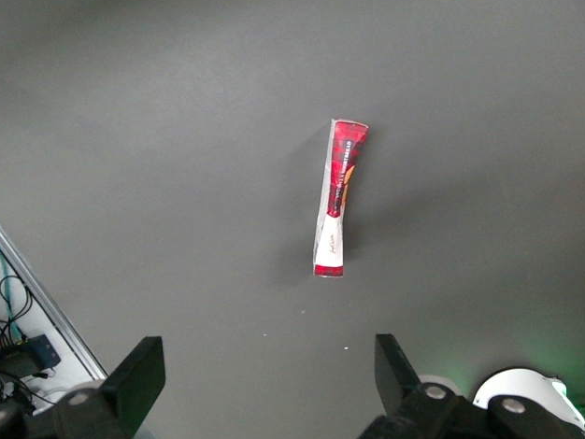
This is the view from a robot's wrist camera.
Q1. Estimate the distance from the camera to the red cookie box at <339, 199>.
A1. 46.8 cm

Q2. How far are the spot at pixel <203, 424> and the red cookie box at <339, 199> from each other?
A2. 55.5 cm

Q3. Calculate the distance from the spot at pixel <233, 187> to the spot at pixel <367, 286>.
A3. 28.2 cm

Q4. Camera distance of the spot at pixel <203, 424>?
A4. 71.6 cm

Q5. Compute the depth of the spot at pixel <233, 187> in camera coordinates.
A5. 57.4 cm

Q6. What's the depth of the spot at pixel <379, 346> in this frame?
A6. 13.7 cm

